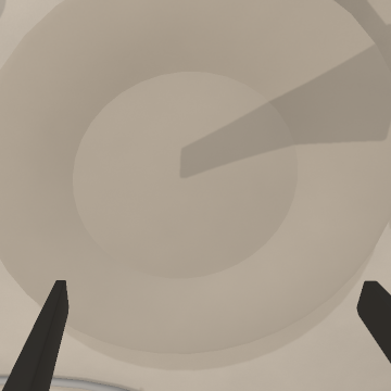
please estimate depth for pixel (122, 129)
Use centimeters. 18.0cm
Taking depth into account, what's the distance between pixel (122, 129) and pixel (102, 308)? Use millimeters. 98mm
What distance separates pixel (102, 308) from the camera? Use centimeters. 21.1cm
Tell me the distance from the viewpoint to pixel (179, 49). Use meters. 0.165m
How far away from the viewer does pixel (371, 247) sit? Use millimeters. 210mm
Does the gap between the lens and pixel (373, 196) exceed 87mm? Yes
